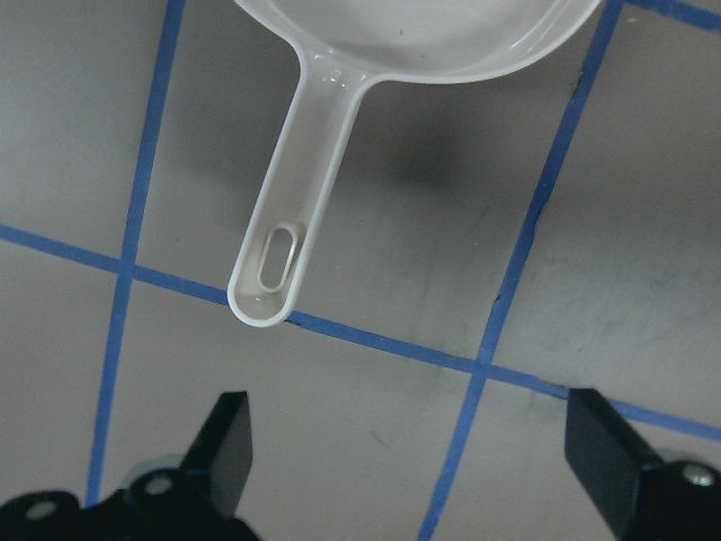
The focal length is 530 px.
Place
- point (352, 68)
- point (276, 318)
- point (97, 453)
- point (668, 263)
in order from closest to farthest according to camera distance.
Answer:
point (276, 318) → point (352, 68) → point (668, 263) → point (97, 453)

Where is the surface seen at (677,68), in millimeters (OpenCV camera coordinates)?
(175, -115, 298)

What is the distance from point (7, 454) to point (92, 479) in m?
0.06

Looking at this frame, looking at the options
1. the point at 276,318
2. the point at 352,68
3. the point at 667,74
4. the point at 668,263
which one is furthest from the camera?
the point at 668,263

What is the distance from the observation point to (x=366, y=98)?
30.8 centimetres

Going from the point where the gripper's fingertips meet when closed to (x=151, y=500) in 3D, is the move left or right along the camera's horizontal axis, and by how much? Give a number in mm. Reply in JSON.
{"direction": "left", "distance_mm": 49}

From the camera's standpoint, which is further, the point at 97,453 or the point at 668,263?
the point at 97,453

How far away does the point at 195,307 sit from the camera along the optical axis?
34.0cm

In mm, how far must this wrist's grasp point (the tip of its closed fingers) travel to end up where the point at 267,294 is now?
113

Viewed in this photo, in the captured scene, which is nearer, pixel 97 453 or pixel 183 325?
pixel 183 325

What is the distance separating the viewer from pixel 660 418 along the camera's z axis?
1.135ft

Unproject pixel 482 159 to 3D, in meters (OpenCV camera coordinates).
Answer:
(0.067, -0.065, 0.313)

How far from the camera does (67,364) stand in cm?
35.3

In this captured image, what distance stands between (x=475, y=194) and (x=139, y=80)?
8.30 inches

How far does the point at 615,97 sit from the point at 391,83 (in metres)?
0.13

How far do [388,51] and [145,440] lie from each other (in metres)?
0.30

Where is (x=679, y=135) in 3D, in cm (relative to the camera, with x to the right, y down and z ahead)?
(18.1, -7.8, 30.6)

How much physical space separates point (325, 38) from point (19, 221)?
0.22 m

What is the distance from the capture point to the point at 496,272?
32.8 cm

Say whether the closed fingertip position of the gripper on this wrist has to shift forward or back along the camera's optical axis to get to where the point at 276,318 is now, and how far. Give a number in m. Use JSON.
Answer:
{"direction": "forward", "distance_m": 0.076}

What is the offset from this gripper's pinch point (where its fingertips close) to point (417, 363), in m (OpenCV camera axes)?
(0.020, 0.022, 0.184)

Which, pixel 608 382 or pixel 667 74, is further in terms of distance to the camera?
pixel 608 382

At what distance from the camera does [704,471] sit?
9.7 centimetres

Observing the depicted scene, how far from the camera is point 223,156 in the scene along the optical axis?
318 mm

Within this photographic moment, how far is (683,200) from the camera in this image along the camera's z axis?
314mm

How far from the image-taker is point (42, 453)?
0.37m

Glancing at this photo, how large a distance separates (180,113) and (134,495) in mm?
267
